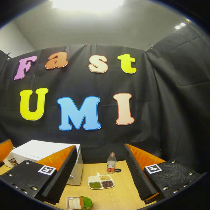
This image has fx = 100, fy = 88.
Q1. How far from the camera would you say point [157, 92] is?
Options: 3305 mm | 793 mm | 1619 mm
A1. 793 mm

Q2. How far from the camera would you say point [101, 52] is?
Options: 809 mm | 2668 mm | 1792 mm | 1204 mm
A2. 809 mm

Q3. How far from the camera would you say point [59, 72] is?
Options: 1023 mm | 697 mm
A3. 697 mm

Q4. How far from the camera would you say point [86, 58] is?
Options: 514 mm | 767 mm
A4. 767 mm

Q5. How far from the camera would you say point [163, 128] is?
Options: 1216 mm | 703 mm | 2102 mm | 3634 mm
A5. 703 mm

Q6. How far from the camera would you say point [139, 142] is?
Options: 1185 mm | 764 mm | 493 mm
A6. 764 mm

